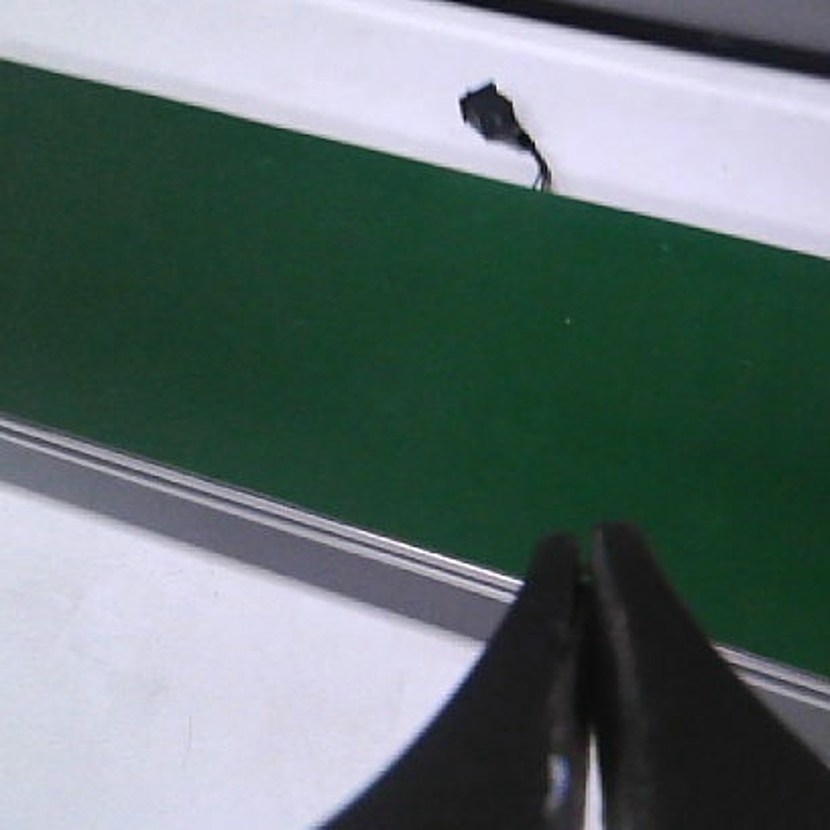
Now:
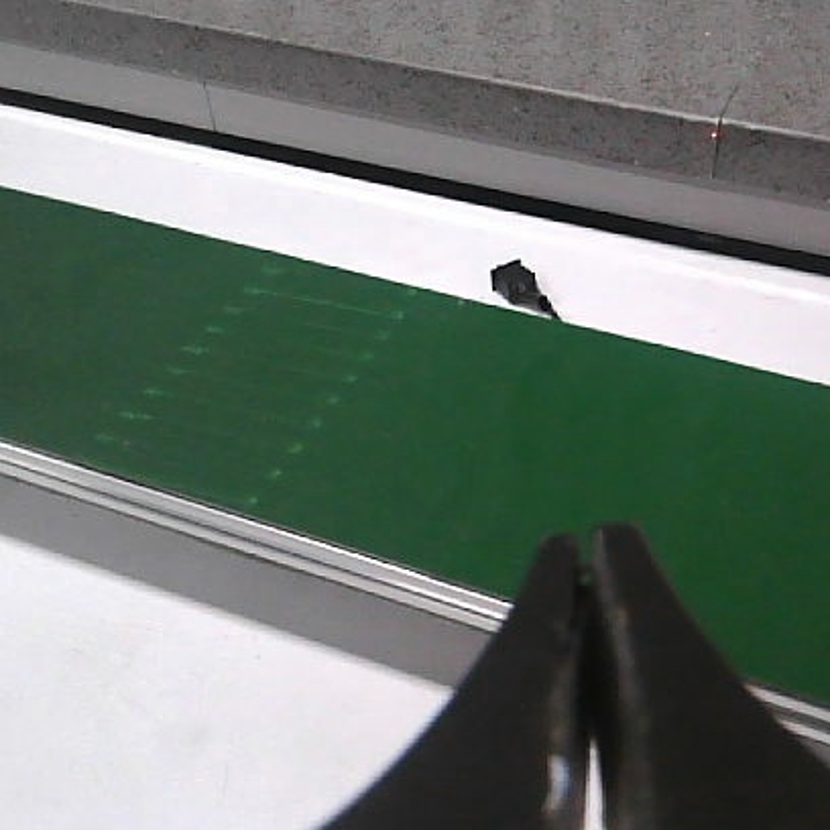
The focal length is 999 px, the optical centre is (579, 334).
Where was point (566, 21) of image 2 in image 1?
out of view
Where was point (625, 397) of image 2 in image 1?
[616, 292]
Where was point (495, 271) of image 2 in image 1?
[464, 100]
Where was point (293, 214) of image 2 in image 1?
[223, 23]
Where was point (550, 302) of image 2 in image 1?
[532, 139]
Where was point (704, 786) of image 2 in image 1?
on the gripper
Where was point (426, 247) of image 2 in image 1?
[382, 62]
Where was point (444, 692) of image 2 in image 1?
[424, 629]
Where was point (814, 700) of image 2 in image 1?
out of view
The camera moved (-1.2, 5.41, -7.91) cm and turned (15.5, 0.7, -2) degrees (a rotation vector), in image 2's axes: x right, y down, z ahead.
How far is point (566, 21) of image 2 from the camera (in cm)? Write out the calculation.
Same point in image 1: out of view, so can't triangulate
Estimated depth ≈ 65.2 cm
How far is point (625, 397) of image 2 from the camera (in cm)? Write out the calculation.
Same point in image 1: (616, 292)
Lens distortion: small
Corrected for the turn = (616, 292) rotated by (-15.5, -0.7, 2) degrees = (601, 567)
Parallax in y = 567 − 397 = 170 px
Pixels from centre = 567 − 334 = 233 px
Depth = (focal length × move down − pixels from centre × move ahead) / parallax = (999 × 5.41 − 233 × (-7.91)) / 170 = (5404.59 − (-1843.03)) / 170 = 7247.62 / 170 = 42.6 cm
